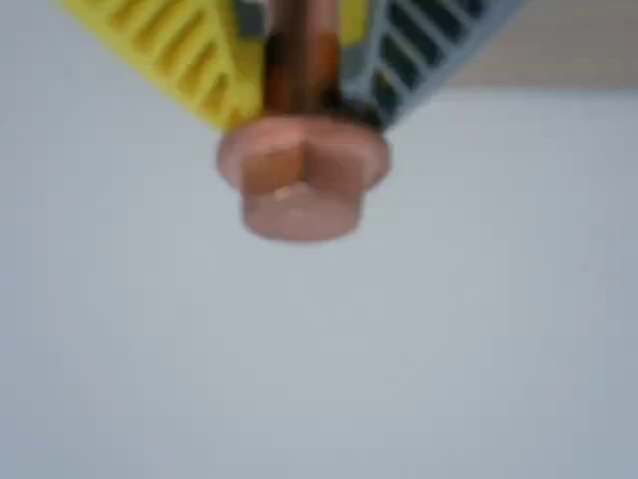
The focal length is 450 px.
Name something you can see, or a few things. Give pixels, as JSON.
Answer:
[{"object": "bolt", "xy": [301, 180]}]

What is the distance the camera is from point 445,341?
14.54 inches

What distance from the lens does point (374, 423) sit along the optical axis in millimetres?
373

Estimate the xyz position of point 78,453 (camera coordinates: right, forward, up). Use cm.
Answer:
(-18.5, 36.5, -17.7)

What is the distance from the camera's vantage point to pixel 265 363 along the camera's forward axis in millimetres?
367

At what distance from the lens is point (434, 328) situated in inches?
14.50

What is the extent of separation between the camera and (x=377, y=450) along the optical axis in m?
0.374

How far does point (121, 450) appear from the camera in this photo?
0.366 m

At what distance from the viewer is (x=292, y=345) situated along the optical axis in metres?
0.366

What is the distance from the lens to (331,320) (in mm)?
366

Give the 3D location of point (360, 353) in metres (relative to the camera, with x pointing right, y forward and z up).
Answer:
(0.042, 0.369, -0.097)
